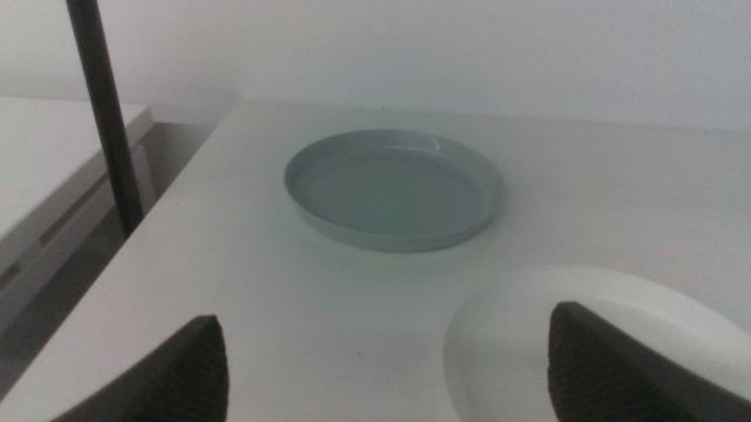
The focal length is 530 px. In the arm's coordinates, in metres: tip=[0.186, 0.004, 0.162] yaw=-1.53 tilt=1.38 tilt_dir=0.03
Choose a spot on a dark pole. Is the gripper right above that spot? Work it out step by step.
Dark pole: pixel (106, 111)
Spot straight below the gripper: below the picture
Error right in the picture: about -0.198 m
Error up in the picture: about 0.290 m
Picture right, in the arm's axes = (cos(yaw), sin(yaw)) = (cos(-1.53), sin(-1.53)) = (0.041, -0.999)
Picture up, in the arm's axes = (-sin(yaw), cos(yaw)) = (0.999, 0.041)
Move = error right * picture right + error up * picture up = -0.198 * (0.041, -0.999) + 0.290 * (0.999, 0.041) = (0.282, 0.210) m
Goal = tip + move = (0.186, 0.004) + (0.282, 0.210) = (0.468, 0.214) m
Distance to move = sqrt(0.282^2 + 0.210^2) = 0.352 m
Lined up (within 0.02 m)? 0.352 >= 0.02, so no
